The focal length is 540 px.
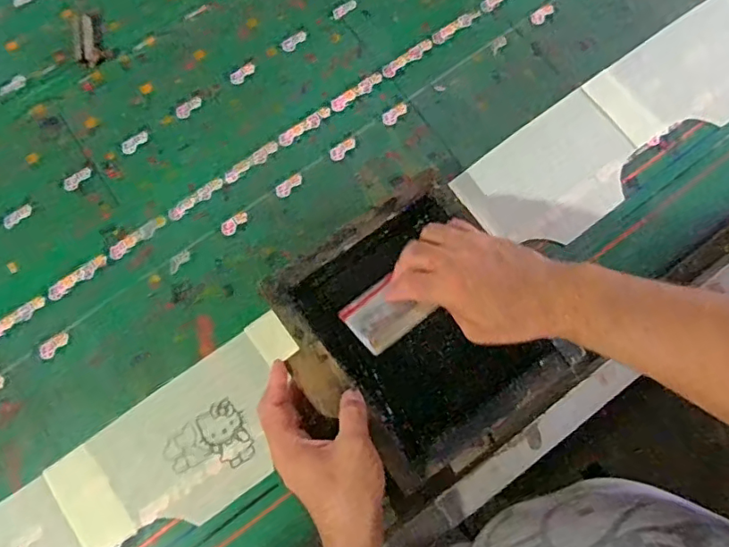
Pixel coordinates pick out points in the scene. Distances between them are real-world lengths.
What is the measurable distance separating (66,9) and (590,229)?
0.693m

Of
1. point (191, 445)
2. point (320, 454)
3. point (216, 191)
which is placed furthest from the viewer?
point (216, 191)

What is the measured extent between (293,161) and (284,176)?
0.021m

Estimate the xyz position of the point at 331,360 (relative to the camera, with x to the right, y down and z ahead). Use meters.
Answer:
(-0.031, 0.083, 0.509)

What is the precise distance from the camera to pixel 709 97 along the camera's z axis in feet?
2.128

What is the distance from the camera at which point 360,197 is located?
61.9 centimetres

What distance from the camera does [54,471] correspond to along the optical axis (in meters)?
0.538

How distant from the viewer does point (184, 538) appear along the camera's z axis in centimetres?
52.2

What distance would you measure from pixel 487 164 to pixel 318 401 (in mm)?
330

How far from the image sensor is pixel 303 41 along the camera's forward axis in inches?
26.18

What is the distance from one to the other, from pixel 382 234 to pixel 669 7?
1.632 feet

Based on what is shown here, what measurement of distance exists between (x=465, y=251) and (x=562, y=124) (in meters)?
0.276

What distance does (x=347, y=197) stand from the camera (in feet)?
2.029

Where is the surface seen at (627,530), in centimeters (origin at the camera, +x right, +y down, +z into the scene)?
(18.4, 18.0, 38.2)

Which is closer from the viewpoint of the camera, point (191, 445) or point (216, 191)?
point (191, 445)

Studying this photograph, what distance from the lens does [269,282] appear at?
0.547 m

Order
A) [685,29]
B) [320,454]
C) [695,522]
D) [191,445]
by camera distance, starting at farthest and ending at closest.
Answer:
[685,29]
[191,445]
[320,454]
[695,522]

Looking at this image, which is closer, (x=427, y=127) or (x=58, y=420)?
(x=58, y=420)

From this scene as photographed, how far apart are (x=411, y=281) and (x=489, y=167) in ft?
0.727

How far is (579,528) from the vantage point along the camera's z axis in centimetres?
40.6

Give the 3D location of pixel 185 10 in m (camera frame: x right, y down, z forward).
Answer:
(-0.227, -0.333, 0.672)

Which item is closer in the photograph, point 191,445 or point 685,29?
point 191,445

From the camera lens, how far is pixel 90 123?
2.068ft
